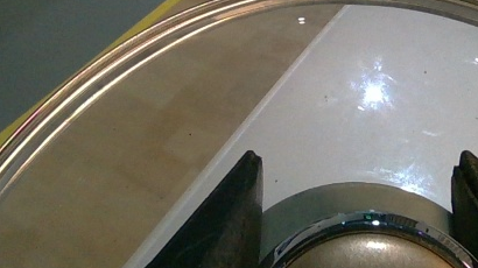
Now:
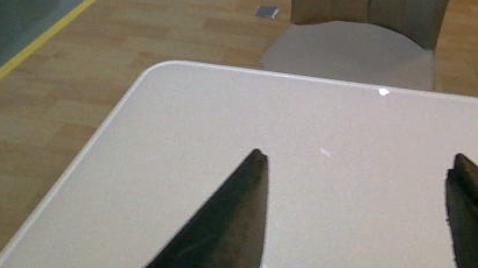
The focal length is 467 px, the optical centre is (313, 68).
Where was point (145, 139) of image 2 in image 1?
[361, 62]
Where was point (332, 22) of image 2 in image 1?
out of view
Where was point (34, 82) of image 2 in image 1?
out of view
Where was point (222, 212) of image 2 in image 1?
on the gripper
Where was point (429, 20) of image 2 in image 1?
out of view
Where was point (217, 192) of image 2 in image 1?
on the gripper
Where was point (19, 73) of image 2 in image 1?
out of view
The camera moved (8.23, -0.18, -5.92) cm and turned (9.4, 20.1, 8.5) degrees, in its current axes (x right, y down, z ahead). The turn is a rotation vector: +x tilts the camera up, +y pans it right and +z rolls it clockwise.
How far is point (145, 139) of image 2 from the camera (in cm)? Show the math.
Same point in image 1: (361, 62)
Lens distortion: small
Corrected for the turn = (361, 62) rotated by (-9.4, -20.1, -8.5) degrees = (199, 146)
Disparity in x = 199 − 145 = 54 px
Pixels from centre = 199 − 313 = -114 px
Depth = (focal length × move right − pixels from centre × move ahead) ÷ disparity = (467 × 8.23 − (-114) × (-5.92)) ÷ 54 = (3843.41 − 674.88) ÷ 54 = 3168.53 ÷ 54 = 58.7 cm
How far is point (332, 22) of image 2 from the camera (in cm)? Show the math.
Same point in image 1: out of view, so can't triangulate
Estimated depth ≈ 146.8 cm
